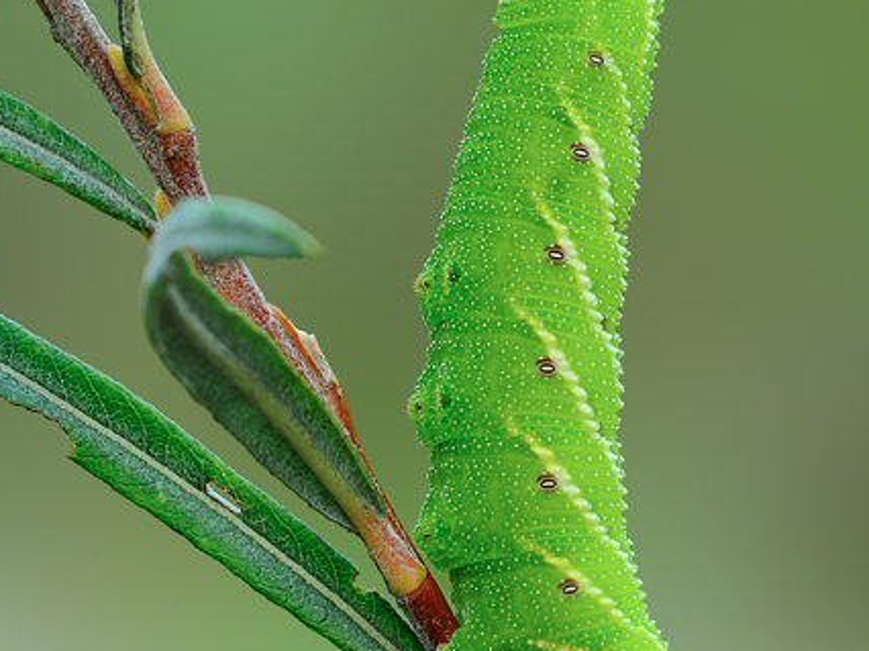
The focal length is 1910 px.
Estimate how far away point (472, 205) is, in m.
0.178
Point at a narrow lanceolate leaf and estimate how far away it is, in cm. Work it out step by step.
Position in the image: (249, 356)
Edge pixels: (172, 213), (347, 527)
Span in pixels = √((347 − 172)² + (527 − 213)²) = 359 px
Actual span ≈ 2.4 cm
Depth = focal length × actual span / span in pixels = 1910 × 2.4 / 359 = 12.8 cm
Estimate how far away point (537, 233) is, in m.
0.177
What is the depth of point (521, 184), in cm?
17.7
